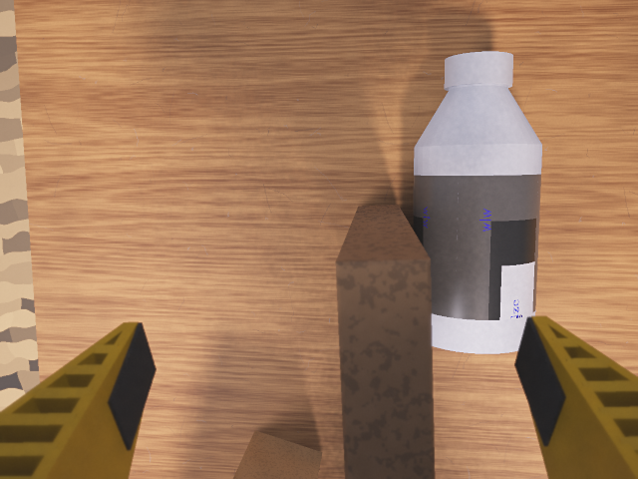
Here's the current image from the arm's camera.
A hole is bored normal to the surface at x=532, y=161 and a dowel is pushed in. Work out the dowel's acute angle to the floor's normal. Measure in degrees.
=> 46
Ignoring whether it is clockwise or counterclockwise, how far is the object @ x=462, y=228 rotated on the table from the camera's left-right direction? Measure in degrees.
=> 89
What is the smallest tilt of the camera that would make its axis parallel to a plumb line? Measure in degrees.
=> 10
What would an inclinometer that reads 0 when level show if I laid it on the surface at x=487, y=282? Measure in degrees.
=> 2
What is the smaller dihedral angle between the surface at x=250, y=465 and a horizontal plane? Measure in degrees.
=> 90
